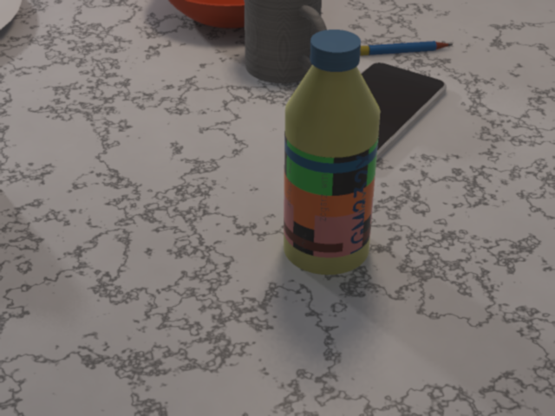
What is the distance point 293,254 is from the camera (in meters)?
0.655

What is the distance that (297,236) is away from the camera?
2.107 feet

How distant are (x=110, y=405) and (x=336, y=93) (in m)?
0.226

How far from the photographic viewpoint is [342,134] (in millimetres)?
586

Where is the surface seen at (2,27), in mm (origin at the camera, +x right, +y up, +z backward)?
(-256, 168, -905)

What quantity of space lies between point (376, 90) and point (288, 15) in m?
0.099

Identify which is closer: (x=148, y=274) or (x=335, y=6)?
(x=148, y=274)

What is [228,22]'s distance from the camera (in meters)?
0.915

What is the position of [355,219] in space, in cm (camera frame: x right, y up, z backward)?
(5.0, -0.8, -63.0)

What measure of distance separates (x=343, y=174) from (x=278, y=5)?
26.1 cm

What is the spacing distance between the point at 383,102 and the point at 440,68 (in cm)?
9.6

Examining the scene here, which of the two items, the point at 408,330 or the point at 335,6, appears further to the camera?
the point at 335,6

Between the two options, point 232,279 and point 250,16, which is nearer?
point 232,279

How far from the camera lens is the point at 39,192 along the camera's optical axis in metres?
0.725

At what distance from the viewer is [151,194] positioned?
72.4 cm

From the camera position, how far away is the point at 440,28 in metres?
0.948

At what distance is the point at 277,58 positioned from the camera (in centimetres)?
84.5
